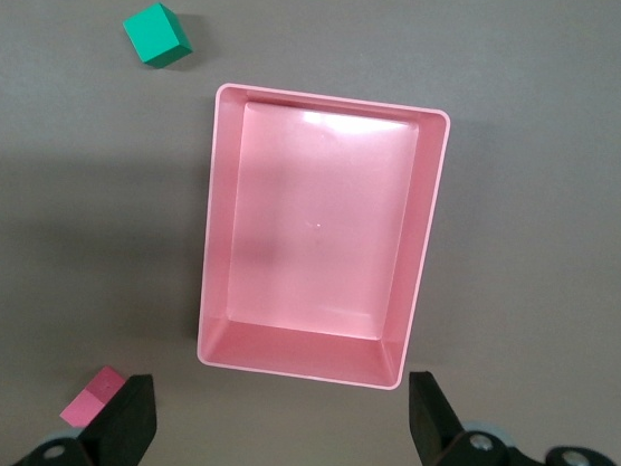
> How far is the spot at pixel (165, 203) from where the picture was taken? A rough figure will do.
The spot at pixel (165, 203) sits about 57 cm away.
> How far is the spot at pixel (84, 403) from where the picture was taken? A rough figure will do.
The spot at pixel (84, 403) sits about 59 cm away.
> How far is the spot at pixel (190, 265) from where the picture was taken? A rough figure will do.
The spot at pixel (190, 265) sits about 59 cm away.
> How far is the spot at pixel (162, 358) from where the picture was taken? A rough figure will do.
The spot at pixel (162, 358) sits about 63 cm away.
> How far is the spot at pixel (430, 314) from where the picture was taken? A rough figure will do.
The spot at pixel (430, 314) sits about 59 cm away.
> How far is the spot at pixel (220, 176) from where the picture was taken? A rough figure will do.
The spot at pixel (220, 176) sits about 49 cm away.
